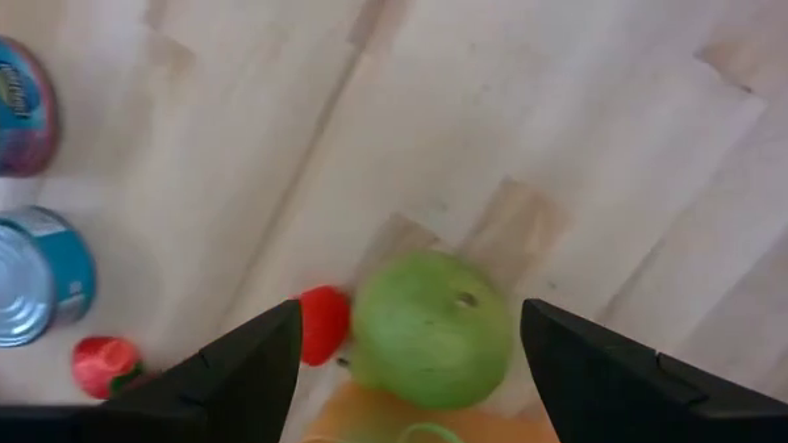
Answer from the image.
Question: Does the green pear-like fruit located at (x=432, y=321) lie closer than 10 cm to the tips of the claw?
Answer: yes

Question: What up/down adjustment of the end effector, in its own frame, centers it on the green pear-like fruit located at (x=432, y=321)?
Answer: down 3.9 cm

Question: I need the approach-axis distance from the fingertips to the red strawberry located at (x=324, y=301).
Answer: approximately 12.0 cm

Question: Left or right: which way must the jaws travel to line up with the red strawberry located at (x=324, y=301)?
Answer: left

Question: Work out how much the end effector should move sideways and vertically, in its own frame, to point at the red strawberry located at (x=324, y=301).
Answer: left 4.0 cm and down 6.1 cm

